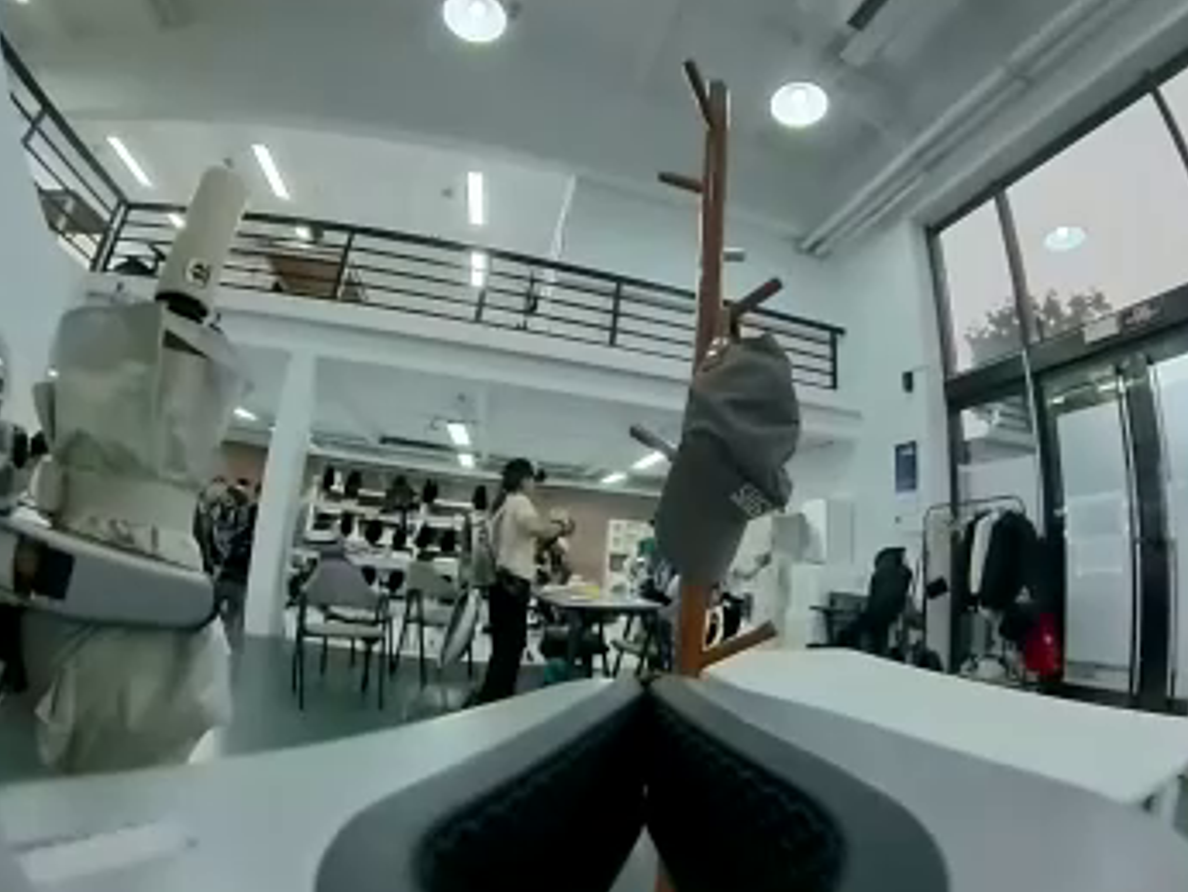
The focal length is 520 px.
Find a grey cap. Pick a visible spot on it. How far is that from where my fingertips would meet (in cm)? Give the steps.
Where the fingertips would meet: pixel (624, 674), depth ≈ 10.7 cm
Grey cap: pixel (728, 476), depth ≈ 51.2 cm
Ahead = object depth - fingertip depth = 51.2 - 10.7 = 40.5 cm
Right of the fingertips ≈ 7.8 cm
Down from the fingertips ≈ -0.6 cm
Straight-line distance = √(ahead² + right² + down²) = √(40.5² + 7.8² + (-0.6)²) = 41.2 cm
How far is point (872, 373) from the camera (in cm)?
495.4
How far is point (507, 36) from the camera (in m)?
3.692
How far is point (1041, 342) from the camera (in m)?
3.538
